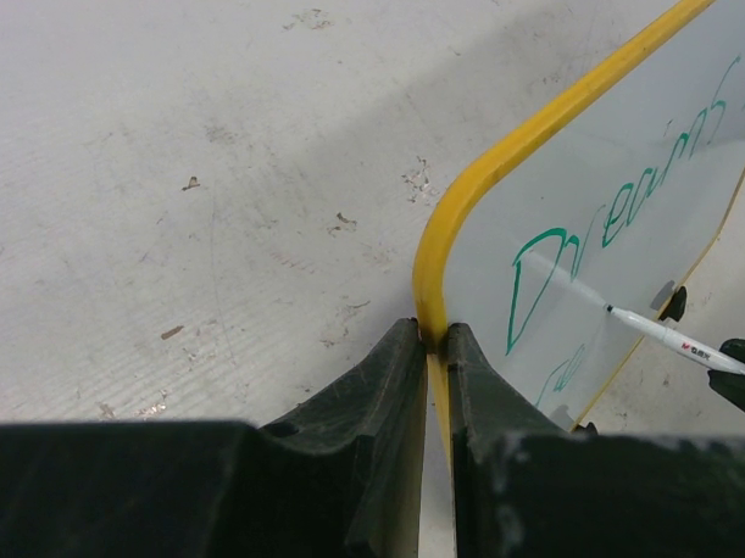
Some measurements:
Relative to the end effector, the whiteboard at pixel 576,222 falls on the right.
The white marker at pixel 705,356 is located 17.9 cm from the end effector's fingertips.
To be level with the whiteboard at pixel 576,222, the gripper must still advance 4.7 cm.
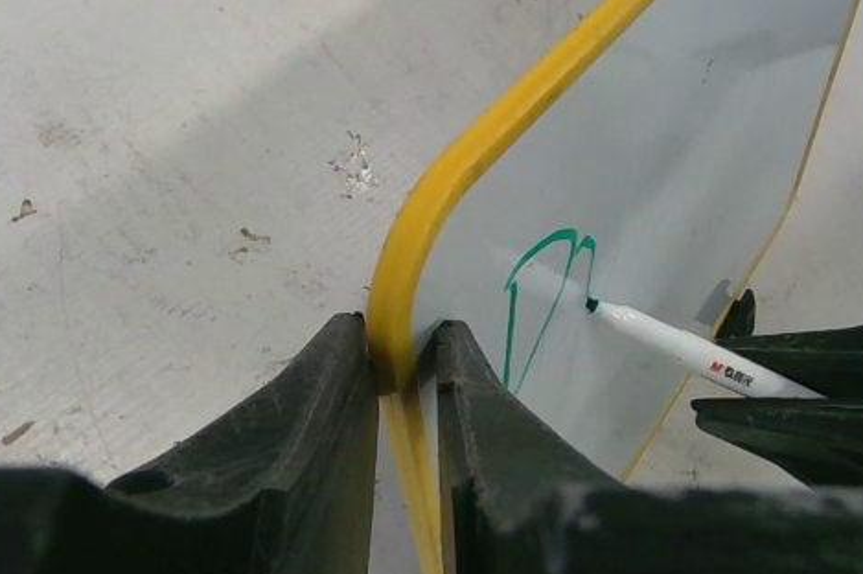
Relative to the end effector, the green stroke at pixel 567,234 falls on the right.
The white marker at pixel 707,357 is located 12.5 cm from the end effector's fingertips.
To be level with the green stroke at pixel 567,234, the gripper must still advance 4.0 cm.
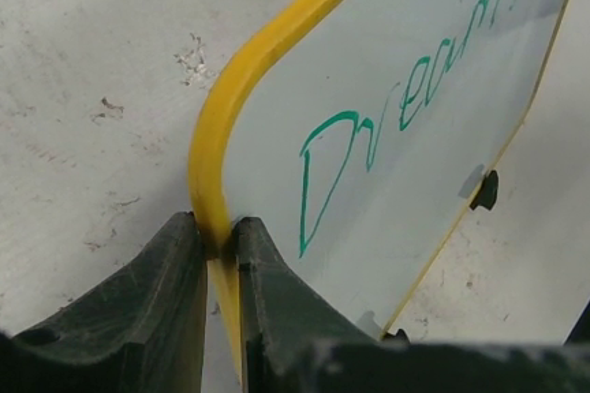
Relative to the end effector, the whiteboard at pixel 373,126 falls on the right.
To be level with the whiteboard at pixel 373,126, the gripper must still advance 5.6 cm.
